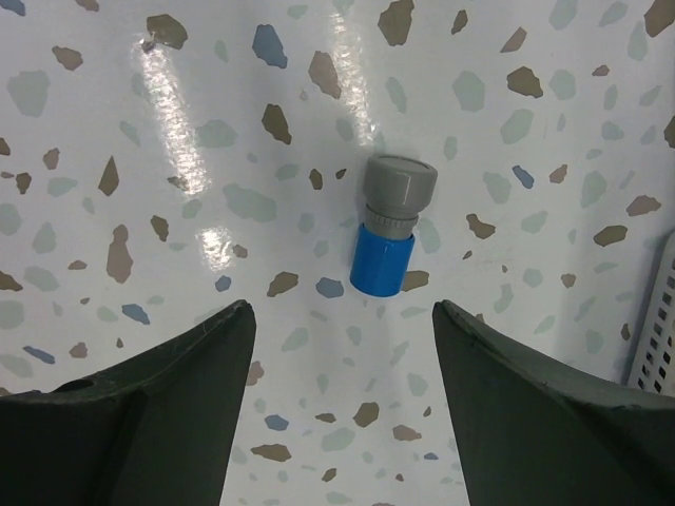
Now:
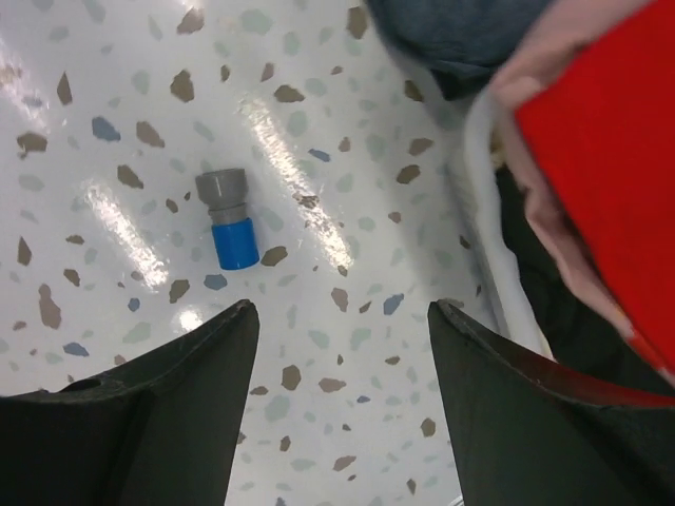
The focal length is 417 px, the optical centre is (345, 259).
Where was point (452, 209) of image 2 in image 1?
[635, 292]
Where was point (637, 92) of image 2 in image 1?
out of view
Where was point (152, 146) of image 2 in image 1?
[322, 91]
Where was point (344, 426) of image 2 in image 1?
[398, 476]
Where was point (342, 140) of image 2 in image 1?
[558, 167]
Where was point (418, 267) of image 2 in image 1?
[562, 342]
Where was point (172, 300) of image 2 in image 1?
[270, 293]
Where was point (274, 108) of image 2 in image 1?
[499, 94]
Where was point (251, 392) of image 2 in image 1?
[316, 417]
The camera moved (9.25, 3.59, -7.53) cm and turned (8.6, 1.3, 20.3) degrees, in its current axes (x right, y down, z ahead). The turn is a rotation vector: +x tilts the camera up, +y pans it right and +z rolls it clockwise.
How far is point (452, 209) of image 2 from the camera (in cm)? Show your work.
Same point in image 1: (635, 292)
Lens distortion: small
Corrected for the turn = (635, 292) rotated by (-8.6, -1.3, -20.3) degrees = (627, 253)
Disparity in x = 627 - 452 = 175 px
Pixels from centre = 627 - 345 = 282 px
Depth = (focal length * move right - pixels from centre * move ahead) / disparity = (417 * 9.25 - 282 * (-7.53)) / 175 = (3857.25 - (-2123.46)) / 175 = 5980.71 / 175 = 34.2 cm
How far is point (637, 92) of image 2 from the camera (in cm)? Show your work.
Same point in image 1: out of view, so can't triangulate
Depth by eye ≈ 18.7 cm
